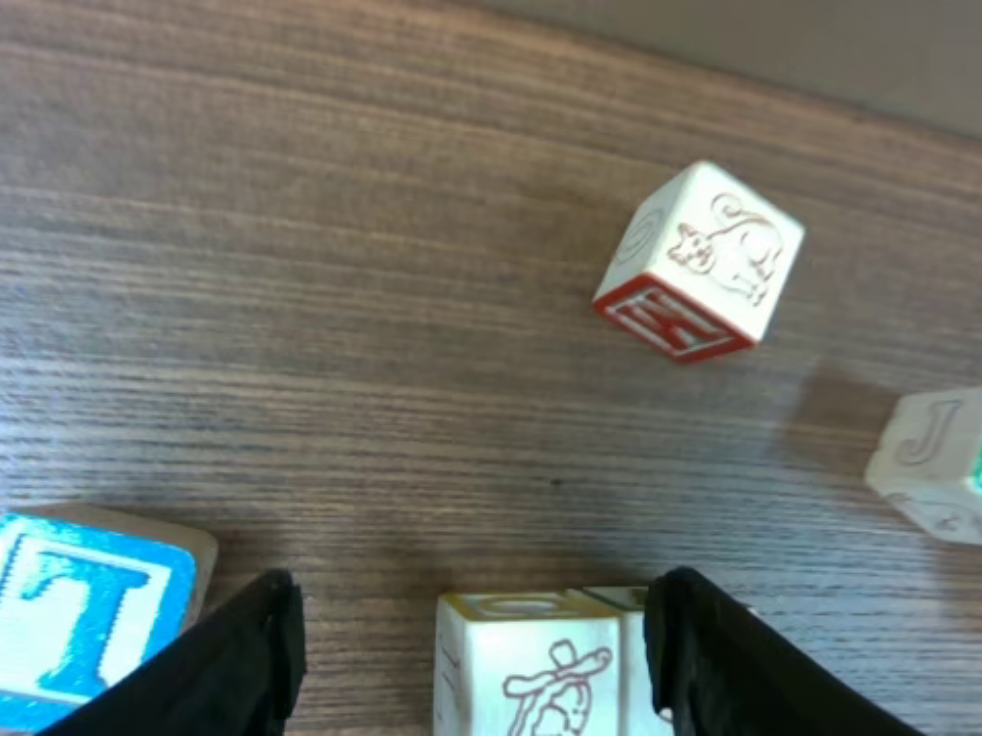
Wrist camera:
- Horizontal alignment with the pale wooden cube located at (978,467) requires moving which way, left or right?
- For the pale wooden cube located at (978,467), it's right.
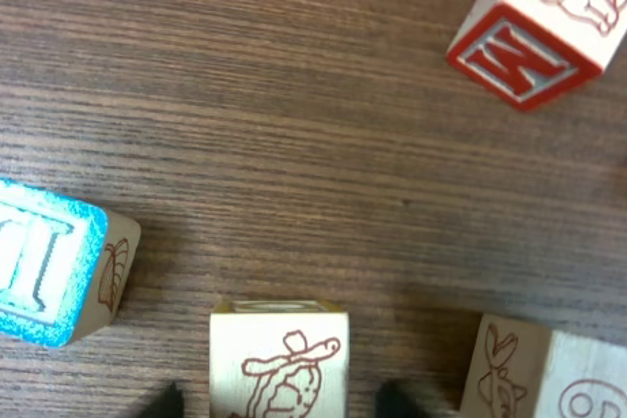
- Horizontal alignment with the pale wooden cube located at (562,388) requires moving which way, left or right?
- For the pale wooden cube located at (562,388), it's right.
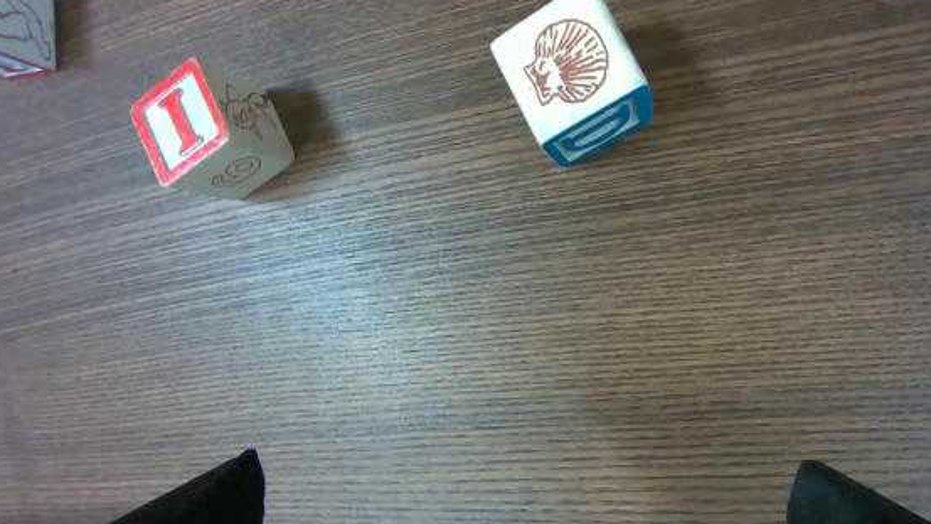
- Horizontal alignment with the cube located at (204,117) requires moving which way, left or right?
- For the cube located at (204,117), it's left.
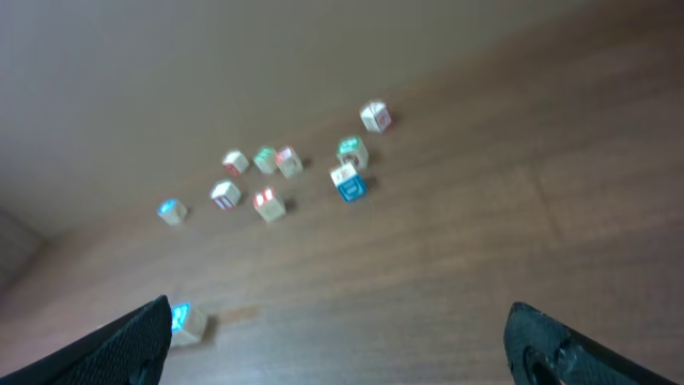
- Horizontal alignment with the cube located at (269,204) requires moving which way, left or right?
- For the cube located at (269,204), it's left.
